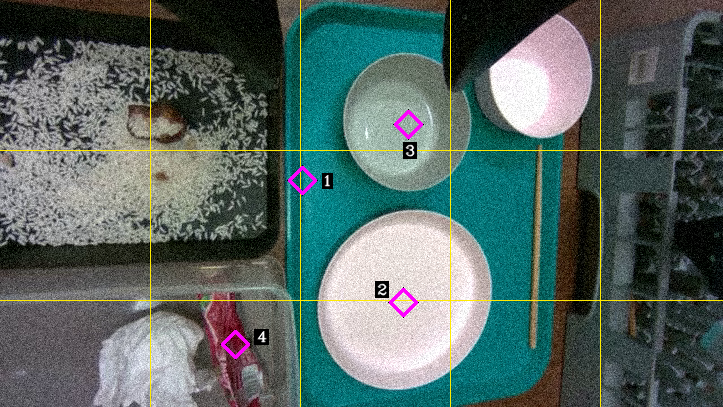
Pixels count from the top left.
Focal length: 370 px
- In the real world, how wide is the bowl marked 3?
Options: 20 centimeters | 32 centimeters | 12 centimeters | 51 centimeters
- 12 centimeters
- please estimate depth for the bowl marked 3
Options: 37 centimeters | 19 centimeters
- 37 centimeters
